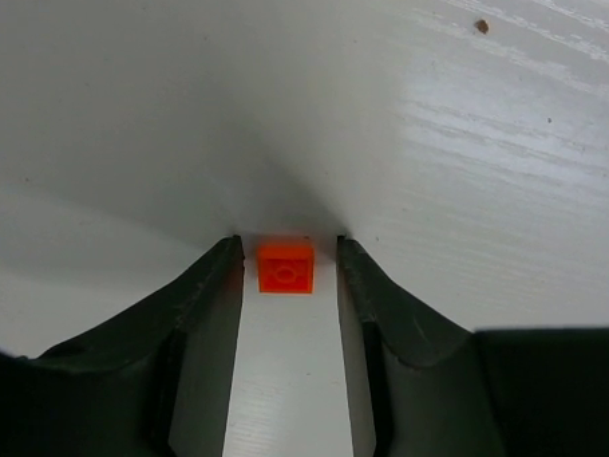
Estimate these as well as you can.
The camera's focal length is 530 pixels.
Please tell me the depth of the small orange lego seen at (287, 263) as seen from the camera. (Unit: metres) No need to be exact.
0.15
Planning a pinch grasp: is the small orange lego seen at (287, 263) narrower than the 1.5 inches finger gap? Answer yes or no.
Yes.
